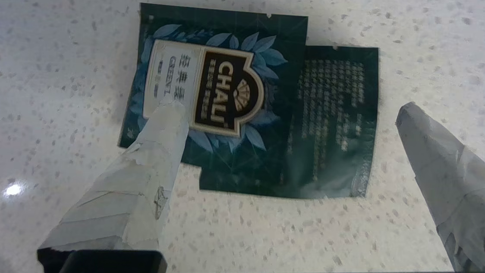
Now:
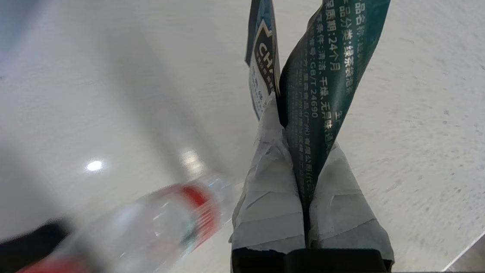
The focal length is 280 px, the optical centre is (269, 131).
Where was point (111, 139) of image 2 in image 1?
out of view
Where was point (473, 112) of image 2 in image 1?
[456, 113]
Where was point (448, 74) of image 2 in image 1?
[403, 40]
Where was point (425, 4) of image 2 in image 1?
out of view
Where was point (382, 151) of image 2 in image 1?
[300, 210]
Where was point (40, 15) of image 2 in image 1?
out of view
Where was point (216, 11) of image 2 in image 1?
out of view
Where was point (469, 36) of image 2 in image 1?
out of view
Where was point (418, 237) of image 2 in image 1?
out of view
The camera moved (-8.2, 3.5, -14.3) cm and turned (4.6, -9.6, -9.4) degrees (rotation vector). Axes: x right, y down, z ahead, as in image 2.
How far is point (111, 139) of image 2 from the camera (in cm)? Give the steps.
Match in image 1: out of view, so can't triangulate
Estimated depth ≈ 36.8 cm
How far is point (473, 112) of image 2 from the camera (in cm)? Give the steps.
Match in image 1: (456, 113)
Lens distortion: small
Corrected for the turn = (456, 113) rotated by (-4.6, 9.6, 9.4) degrees = (532, 174)
Shift in y = 174 − 112 = 62 px
Pixels from centre = 174 − 131 = 43 px
Depth = (focal length × move down − pixels from centre × move ahead) ÷ shift = (280 × 3.5 − 43 × (-14.3)) ÷ 62 = (980 − (-614.9)) ÷ 62 = 1594.9 ÷ 62 = 25.7 cm
